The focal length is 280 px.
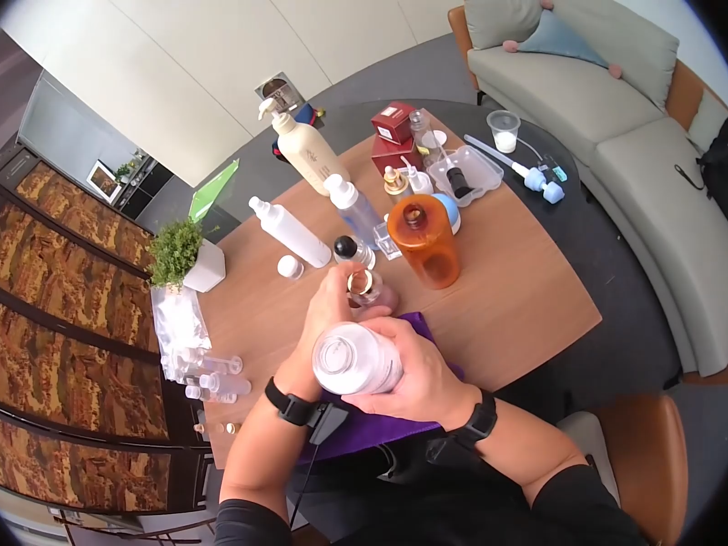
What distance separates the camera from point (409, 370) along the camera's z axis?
25.3cm

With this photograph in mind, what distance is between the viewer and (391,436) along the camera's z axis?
34.0 centimetres

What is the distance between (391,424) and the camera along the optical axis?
0.33m

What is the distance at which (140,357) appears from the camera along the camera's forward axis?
1.04 m

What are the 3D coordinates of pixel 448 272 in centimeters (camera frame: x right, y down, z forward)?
(12.5, -0.1, 40.1)

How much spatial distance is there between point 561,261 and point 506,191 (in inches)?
5.90

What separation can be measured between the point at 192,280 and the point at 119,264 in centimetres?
105.4

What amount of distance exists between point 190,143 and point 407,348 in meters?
2.66

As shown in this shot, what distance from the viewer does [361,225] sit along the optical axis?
42.1 centimetres

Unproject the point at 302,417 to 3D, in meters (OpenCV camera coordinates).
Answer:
(-0.073, 0.176, 0.301)

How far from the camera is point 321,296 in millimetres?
337

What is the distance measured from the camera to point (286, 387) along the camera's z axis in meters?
0.31

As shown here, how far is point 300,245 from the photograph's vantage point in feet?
1.45

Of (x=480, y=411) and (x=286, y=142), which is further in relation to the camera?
(x=286, y=142)

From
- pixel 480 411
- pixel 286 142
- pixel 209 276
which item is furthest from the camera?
pixel 209 276

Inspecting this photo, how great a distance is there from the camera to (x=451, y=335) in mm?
360

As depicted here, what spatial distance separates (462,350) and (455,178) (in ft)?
0.88

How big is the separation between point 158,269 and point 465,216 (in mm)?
615

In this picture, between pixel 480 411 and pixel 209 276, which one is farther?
pixel 209 276

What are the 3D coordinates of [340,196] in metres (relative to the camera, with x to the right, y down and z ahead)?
(-0.031, -0.100, 0.357)

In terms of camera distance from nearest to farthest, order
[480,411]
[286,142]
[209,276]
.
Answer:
[480,411]
[286,142]
[209,276]

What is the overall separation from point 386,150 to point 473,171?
0.16 meters

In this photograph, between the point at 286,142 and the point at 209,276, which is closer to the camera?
the point at 286,142
